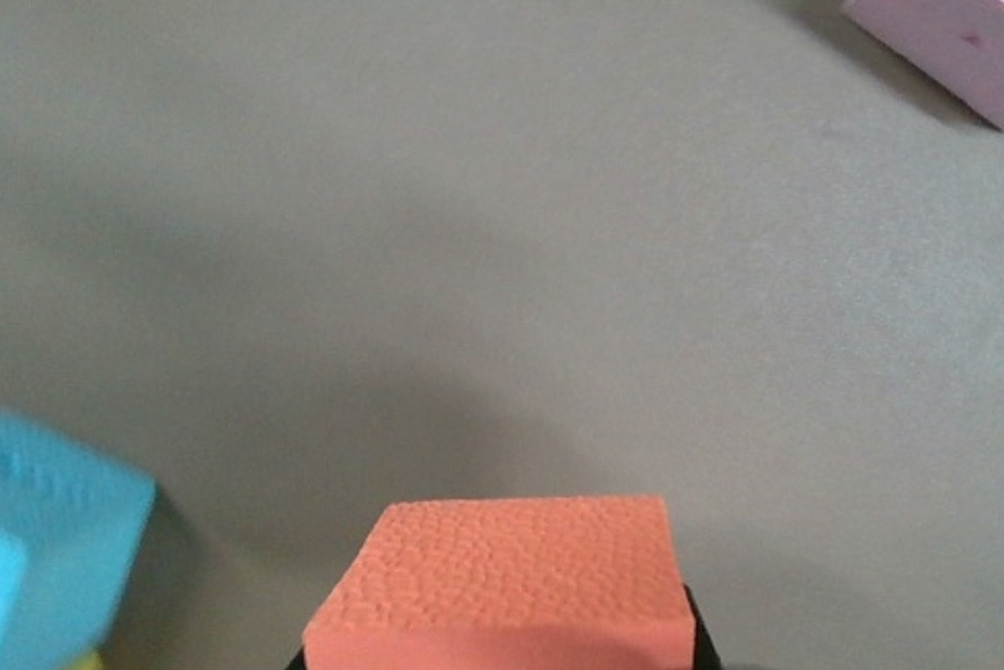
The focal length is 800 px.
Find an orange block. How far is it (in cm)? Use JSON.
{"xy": [497, 652], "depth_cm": 11.6}
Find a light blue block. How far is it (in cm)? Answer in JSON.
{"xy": [23, 520], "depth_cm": 22.2}
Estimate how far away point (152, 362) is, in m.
0.267
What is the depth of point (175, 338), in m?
0.266
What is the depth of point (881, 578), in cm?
25.6
